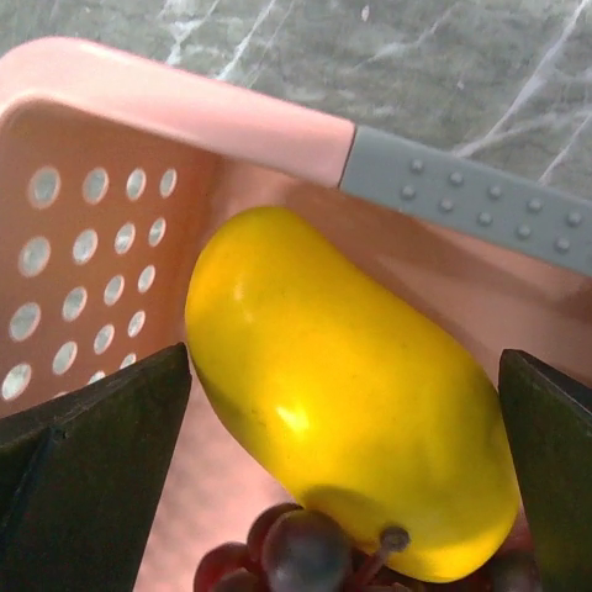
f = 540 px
Along its longest axis, how long is the yellow fruit? roughly 10.4 cm
Let's figure out how wide the yellow fruit is. roughly 5.4 cm
Measure the straight-line distance from the basket @ 125,151 to the yellow fruit @ 353,395. roughly 7.7 cm
